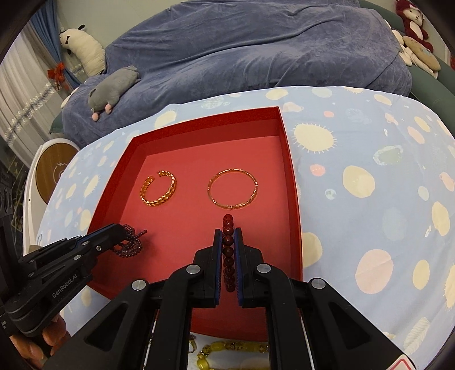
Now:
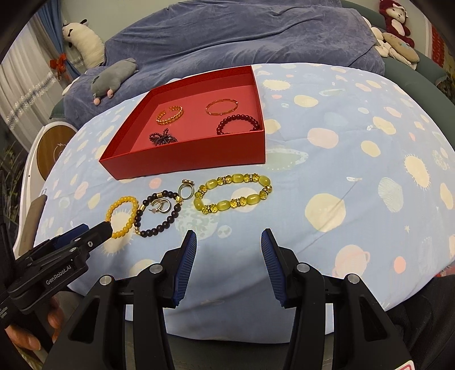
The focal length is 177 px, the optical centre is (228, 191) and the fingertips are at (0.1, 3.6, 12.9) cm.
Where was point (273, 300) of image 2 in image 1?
out of view
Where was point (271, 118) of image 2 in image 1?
[309, 230]
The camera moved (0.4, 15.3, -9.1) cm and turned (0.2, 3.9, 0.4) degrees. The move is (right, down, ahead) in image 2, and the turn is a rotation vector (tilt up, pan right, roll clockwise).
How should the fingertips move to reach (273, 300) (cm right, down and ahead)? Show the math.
Match in image 1: out of view, so can't triangulate
Estimated depth ≈ 12.7 cm
Right of the camera ≈ 3.9 cm
Down from the camera ≈ 9.3 cm
From the fingertips = (right, down, depth) − fingertips = (3.9, 9.3, 12.7) − (0.1, 3.6, 12.9) = (3.8, 5.7, -0.2) cm
Between the fingers? no
